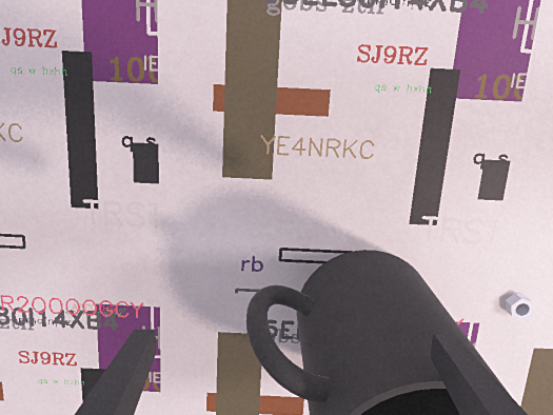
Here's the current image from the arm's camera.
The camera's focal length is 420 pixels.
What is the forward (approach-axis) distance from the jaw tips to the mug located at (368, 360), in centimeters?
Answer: 1.7 cm
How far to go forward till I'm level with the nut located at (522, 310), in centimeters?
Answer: 10.4 cm
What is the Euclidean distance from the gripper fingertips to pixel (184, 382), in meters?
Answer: 0.164 m
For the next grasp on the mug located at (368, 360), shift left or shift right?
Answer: Right
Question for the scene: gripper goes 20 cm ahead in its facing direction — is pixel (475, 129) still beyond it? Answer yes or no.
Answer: No
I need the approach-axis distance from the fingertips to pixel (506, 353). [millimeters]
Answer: 107 mm
